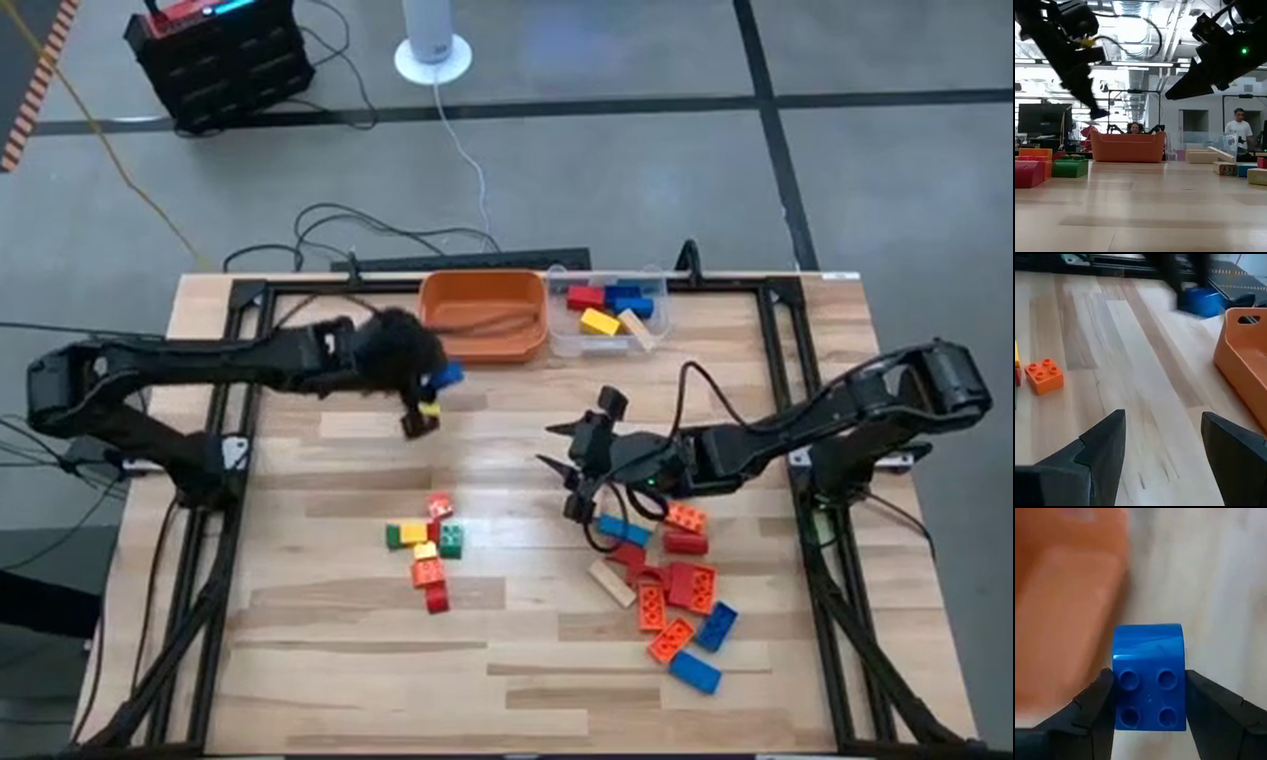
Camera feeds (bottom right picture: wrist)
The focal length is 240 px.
1. How wide does the hand have to open to take the small blue block at <1148, 686>?
A. 5.1 centimeters B. 9.0 centimeters C. 2.9 centimeters D. 15.8 centimeters
C
2. From end to end, how long is the small blue block at <1148, 686>?
A. 13.5 centimeters B. 7.9 centimeters C. 4.6 centimeters
C
3. From this vantage point, how far off is the small blue block at <1148, 686>?
A. 21.6 centimeters B. 9.9 centimeters
B
